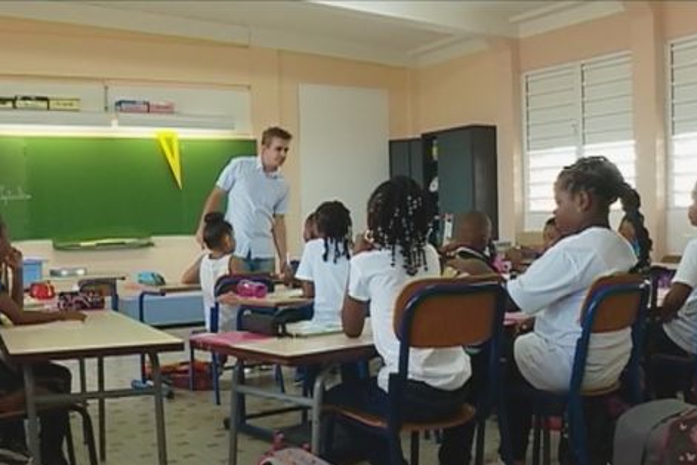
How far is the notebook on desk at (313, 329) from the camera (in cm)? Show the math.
Edges: (285, 329), (342, 326)
True size: about 18.3 cm
Size in the image = sqrt((342 - 285)^2 + (329 - 326)^2) = 57 px
Focal length: about 910 px
Distance from the camera = focal length * true size / size in the image = 910 * 18.3 / 57 = 292.2 cm
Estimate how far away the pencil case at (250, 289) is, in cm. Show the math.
Edges: (236, 287), (268, 290)
True size: about 16.5 cm
Size in the image = sqrt((268 - 236)^2 + (290 - 287)^2) = 32 px
Distance from the camera = focal length * true size / size in the image = 910 * 16.5 / 32 = 469.2 cm
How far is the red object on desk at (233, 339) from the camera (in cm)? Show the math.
Edges: (189, 340), (268, 336)
True size: about 25.2 cm
Size in the image = sqrt((268 - 189)^2 + (340 - 336)^2) = 79 px
Distance from the camera = focal length * true size / size in the image = 910 * 25.2 / 79 = 290.3 cm
